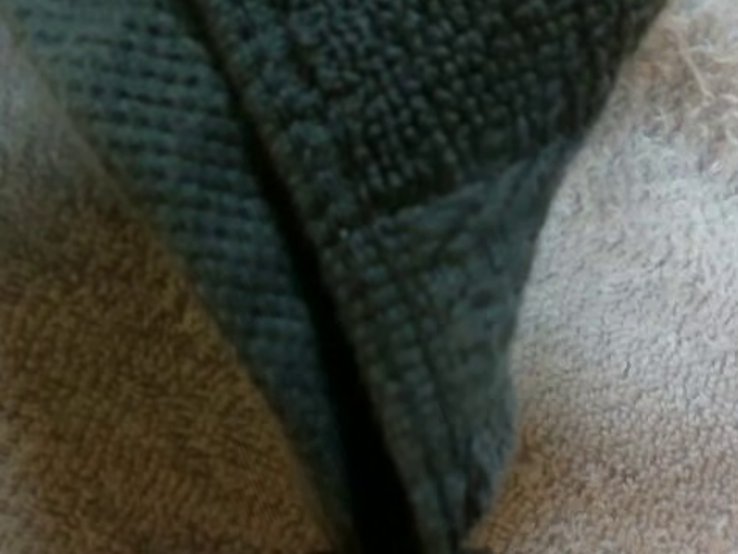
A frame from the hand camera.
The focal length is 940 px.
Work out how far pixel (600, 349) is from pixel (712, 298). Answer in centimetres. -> Approximately 2.8 cm
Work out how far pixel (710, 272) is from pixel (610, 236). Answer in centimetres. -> Approximately 2.4 cm
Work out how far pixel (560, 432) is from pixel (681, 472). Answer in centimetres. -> Approximately 3.0 cm
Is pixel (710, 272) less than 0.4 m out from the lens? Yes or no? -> Yes
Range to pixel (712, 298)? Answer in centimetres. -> Approximately 18.6 cm
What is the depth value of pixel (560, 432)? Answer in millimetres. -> Approximately 176 mm
